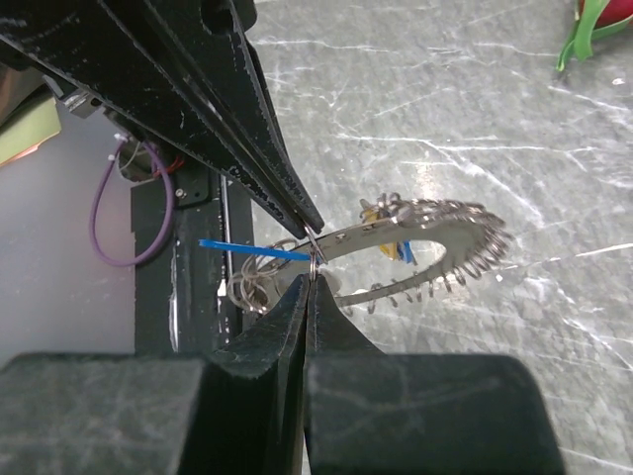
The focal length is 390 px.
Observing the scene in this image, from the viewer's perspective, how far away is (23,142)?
1.941ft

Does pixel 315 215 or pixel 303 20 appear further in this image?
pixel 303 20

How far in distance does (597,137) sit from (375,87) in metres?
0.253

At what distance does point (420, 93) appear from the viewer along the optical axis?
46.9 cm

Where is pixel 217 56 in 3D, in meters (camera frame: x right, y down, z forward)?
(-0.027, -0.046, 0.099)

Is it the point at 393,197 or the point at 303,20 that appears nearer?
the point at 393,197

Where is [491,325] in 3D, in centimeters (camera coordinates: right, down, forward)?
(16.3, 8.7, 37.7)

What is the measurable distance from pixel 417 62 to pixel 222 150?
1.442 ft

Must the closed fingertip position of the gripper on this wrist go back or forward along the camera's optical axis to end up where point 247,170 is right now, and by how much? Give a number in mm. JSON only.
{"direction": "back", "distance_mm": 26}

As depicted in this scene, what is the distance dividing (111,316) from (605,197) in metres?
0.566

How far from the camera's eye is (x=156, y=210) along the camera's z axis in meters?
0.498

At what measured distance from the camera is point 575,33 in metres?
0.413

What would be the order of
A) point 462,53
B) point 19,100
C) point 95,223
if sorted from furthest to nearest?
1. point 19,100
2. point 95,223
3. point 462,53

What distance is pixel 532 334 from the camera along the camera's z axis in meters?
0.366

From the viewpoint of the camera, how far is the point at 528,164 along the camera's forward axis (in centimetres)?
41.5

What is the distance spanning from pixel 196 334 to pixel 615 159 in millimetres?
486

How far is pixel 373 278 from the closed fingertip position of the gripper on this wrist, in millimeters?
274

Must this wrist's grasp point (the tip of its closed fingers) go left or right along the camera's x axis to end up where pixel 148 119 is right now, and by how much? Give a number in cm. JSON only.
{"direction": "left", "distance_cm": 4.1}

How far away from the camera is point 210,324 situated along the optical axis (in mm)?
440

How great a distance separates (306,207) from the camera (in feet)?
0.457

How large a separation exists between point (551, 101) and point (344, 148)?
237 mm

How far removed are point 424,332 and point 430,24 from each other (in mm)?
386

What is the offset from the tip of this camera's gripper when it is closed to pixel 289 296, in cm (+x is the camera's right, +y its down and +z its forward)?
(-0.5, 0.0, -3.0)

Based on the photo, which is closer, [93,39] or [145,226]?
[93,39]

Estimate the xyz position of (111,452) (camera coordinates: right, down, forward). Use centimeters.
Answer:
(-1.6, 1.7, 2.9)

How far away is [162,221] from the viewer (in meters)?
0.491

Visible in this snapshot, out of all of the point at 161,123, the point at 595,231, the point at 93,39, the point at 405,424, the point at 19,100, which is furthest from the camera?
the point at 19,100
